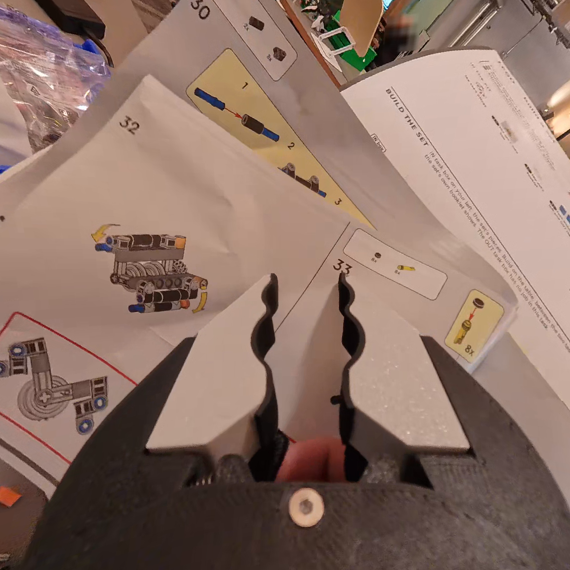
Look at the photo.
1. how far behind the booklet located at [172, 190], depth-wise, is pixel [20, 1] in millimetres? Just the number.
361
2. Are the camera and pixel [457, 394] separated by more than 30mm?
Yep.
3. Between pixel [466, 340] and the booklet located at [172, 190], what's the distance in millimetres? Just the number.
167
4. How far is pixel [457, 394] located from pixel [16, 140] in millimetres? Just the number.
377
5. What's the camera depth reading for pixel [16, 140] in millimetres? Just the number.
283
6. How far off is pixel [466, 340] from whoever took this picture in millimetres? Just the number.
137
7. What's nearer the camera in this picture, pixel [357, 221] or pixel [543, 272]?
pixel [357, 221]
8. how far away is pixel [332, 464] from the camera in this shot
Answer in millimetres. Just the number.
126
